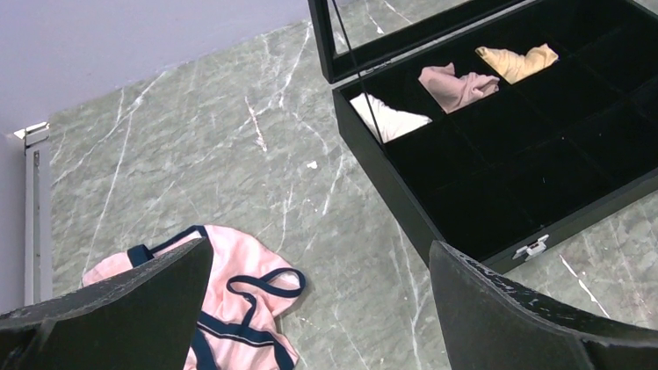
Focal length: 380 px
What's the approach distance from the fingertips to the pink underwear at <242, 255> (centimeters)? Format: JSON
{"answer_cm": 12.6}
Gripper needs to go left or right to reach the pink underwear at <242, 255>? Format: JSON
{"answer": "left"}
